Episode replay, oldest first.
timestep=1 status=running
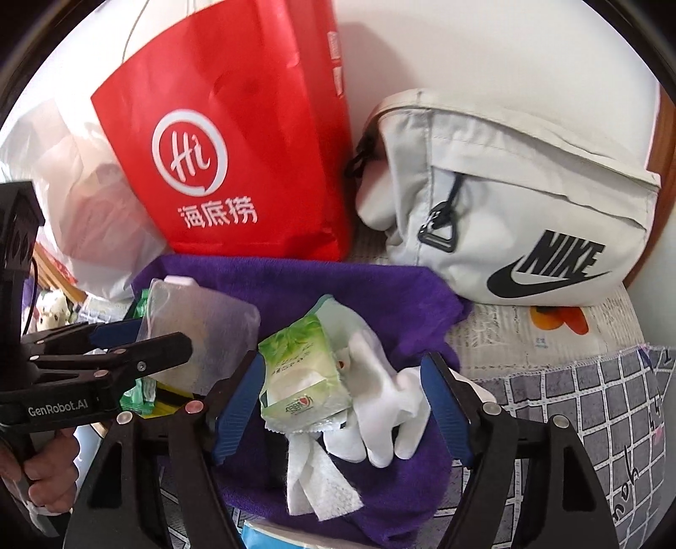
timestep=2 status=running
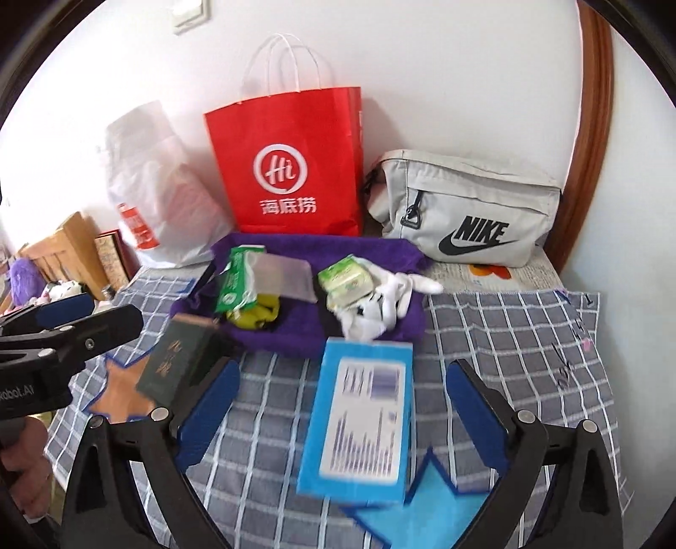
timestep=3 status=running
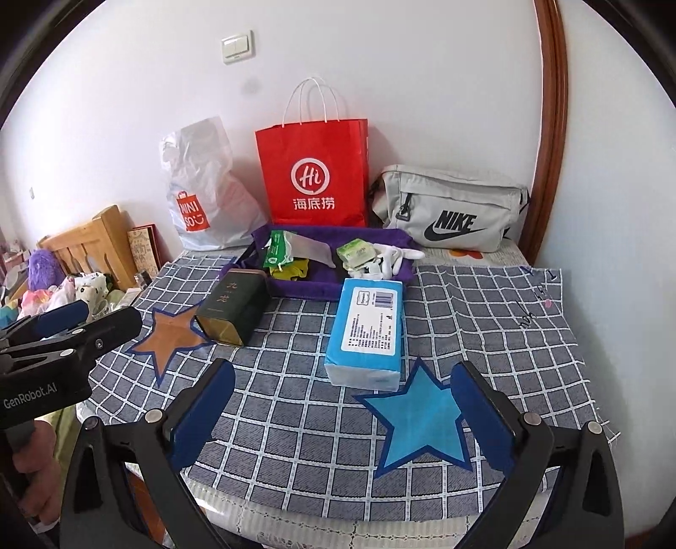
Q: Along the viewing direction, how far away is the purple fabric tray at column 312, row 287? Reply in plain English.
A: About 43.6 centimeters from the camera.
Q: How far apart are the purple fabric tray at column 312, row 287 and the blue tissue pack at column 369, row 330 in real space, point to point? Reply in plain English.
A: Roughly 14.9 centimeters in a straight line.
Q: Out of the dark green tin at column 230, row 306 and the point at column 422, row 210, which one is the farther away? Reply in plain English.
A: The point at column 422, row 210, by depth.
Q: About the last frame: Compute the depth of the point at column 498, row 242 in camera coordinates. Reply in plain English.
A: It's roughly 54.4 centimeters from the lens.
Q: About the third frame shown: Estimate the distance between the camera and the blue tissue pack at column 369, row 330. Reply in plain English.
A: Depth: 32.6 centimeters.
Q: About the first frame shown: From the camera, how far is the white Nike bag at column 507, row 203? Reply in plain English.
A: Looks like 15.6 centimeters.
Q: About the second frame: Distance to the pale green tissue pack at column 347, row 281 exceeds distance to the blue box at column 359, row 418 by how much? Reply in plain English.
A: 12.8 centimeters behind.
